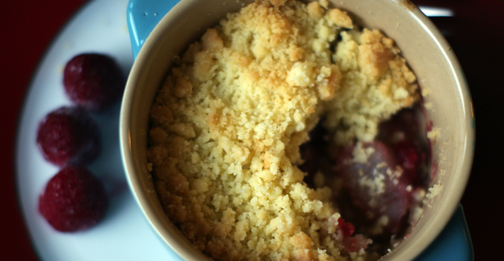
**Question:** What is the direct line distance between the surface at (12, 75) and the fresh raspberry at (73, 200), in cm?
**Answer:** roughly 6.1cm

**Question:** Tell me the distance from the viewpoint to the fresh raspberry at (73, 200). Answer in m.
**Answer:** roughly 0.126m

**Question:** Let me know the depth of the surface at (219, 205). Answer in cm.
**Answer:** roughly 11.1cm

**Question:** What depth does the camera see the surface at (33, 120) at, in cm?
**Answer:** roughly 14.1cm

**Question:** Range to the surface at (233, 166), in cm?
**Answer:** roughly 11.1cm

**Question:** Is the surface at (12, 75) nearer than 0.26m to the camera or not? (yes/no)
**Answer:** yes

